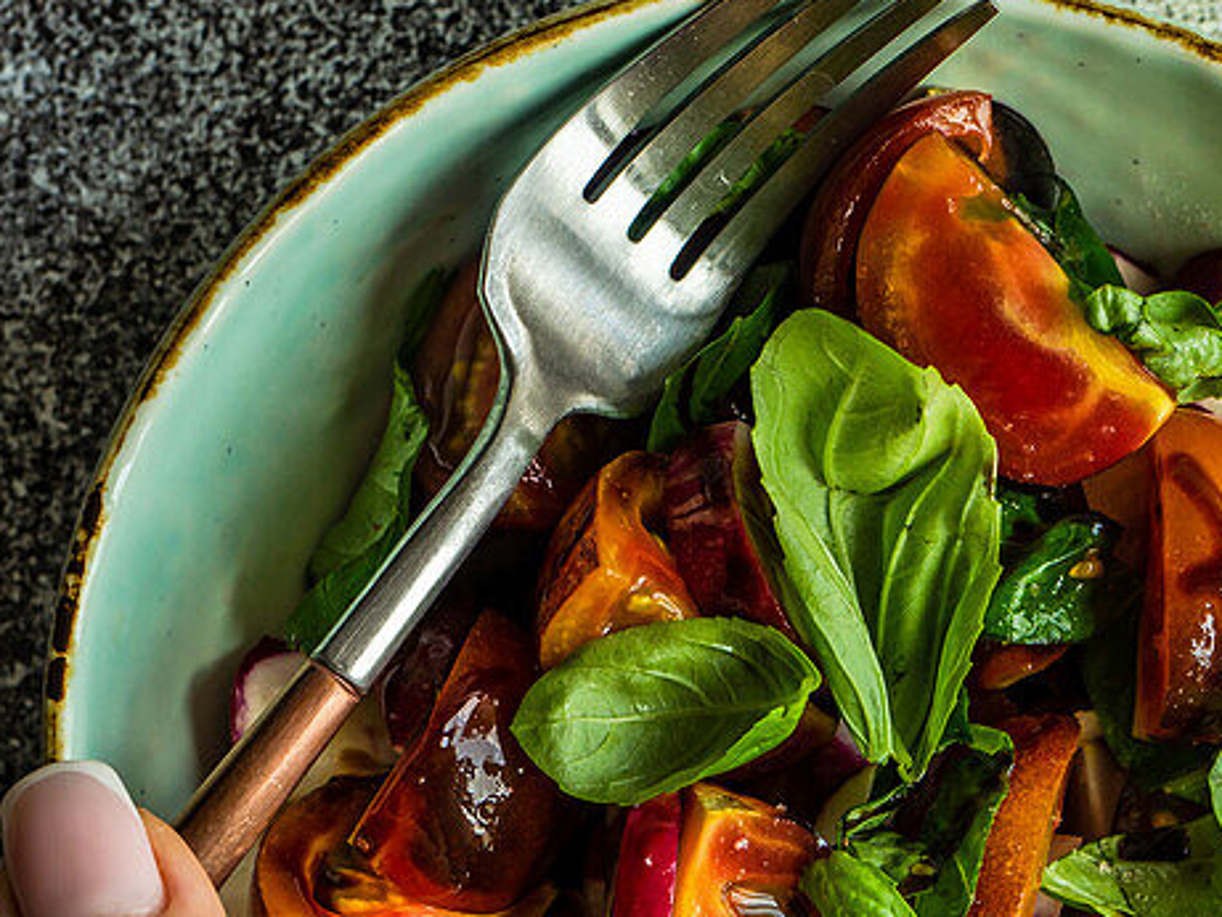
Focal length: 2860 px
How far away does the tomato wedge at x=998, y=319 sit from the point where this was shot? 12 inches
